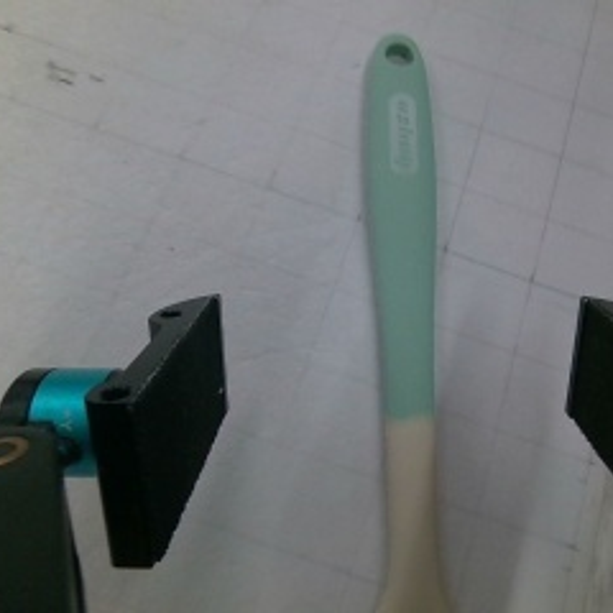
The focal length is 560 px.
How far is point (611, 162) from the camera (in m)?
0.157
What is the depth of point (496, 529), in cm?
12.4
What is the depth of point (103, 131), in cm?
14.4
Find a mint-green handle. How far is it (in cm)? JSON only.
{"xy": [399, 146], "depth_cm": 14.5}
